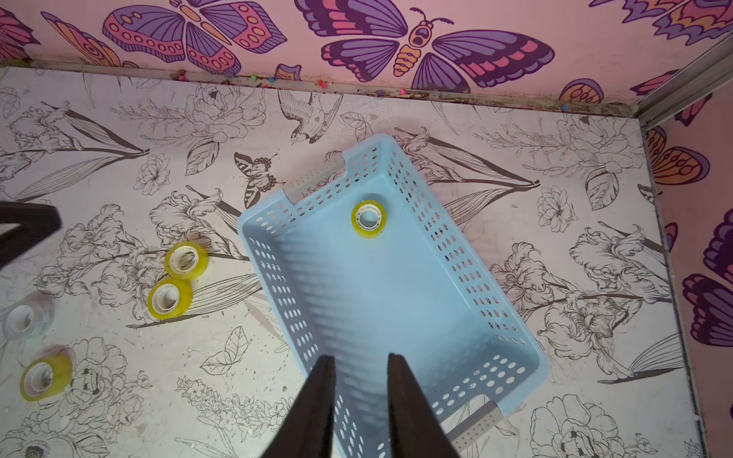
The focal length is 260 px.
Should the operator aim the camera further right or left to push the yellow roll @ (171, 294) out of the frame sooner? Right.
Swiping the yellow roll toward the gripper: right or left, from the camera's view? Right.
